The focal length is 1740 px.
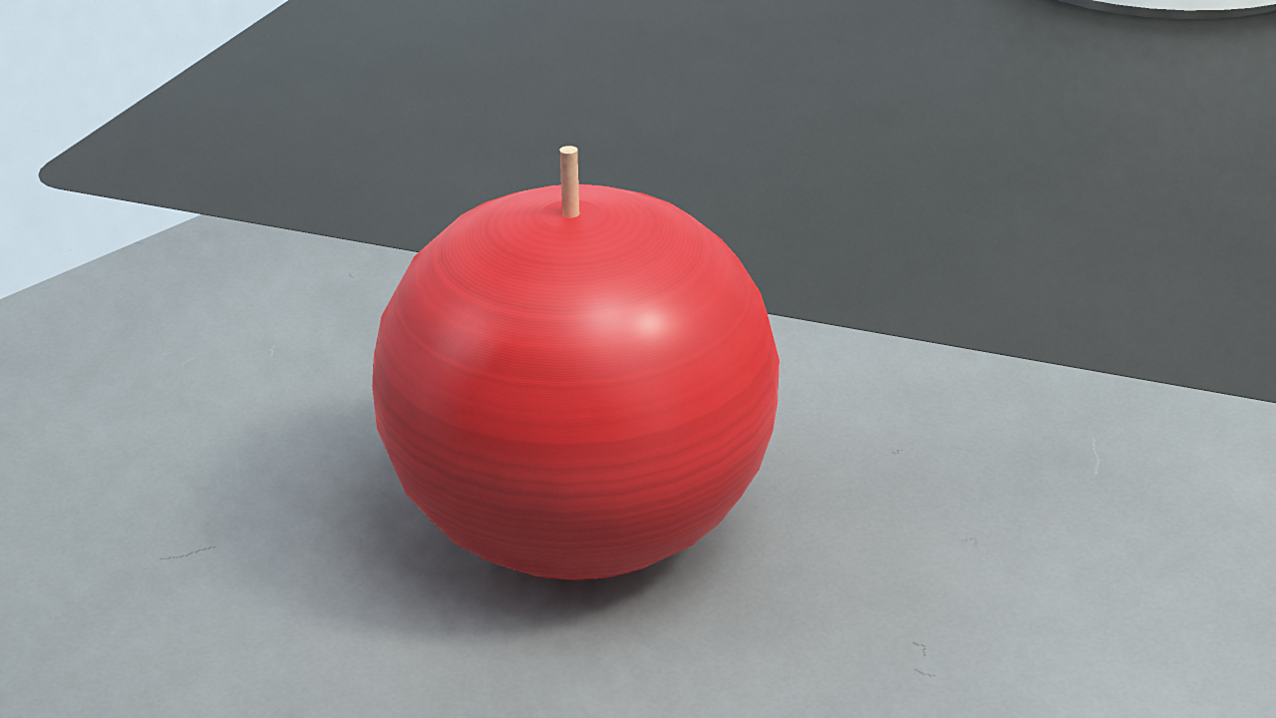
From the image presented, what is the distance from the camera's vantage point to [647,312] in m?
0.24

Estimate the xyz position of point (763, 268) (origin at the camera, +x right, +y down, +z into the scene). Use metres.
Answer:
(0.025, -0.018, 0.352)

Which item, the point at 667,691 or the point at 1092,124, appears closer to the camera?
the point at 667,691

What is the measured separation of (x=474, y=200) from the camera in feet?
1.24

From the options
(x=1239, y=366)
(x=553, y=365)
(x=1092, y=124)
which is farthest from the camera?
(x=1092, y=124)

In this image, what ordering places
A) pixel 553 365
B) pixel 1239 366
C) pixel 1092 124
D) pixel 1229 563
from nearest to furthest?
pixel 553 365, pixel 1229 563, pixel 1239 366, pixel 1092 124

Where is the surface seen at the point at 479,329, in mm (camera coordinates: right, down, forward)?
(-22, -4, 239)

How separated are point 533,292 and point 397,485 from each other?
0.216 ft

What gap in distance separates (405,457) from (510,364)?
0.084ft

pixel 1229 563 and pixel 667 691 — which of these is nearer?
pixel 667 691

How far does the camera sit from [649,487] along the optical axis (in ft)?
0.79

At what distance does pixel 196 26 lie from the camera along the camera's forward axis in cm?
268.0

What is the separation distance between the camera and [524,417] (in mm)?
236

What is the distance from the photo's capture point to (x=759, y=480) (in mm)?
292

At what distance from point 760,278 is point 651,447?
116 mm

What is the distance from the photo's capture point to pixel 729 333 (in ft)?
0.81

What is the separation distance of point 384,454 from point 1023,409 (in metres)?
0.11

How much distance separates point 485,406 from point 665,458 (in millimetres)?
26

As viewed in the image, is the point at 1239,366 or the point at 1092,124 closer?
the point at 1239,366

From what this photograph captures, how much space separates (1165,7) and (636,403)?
282 mm

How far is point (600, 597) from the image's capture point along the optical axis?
0.27 m

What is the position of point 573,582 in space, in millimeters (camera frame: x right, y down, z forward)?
(-10, 35, 269)

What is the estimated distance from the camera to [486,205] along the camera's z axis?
26.0 centimetres
